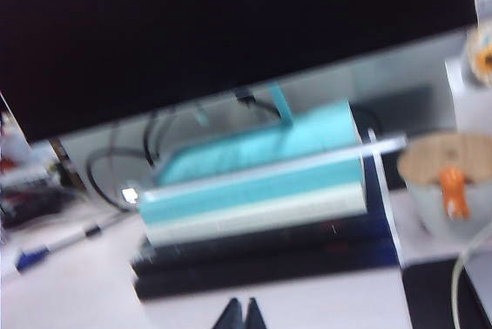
Which side of the wooden lid do I nudge, right or left, so it ends up farther from the middle of the image?
a. right
b. left
b.
Suppose two copies of the wooden lid slid sideways at the same speed in opposite directions. Which way, right or left, is the one that exits the photo last going?
a. left
b. right
a.
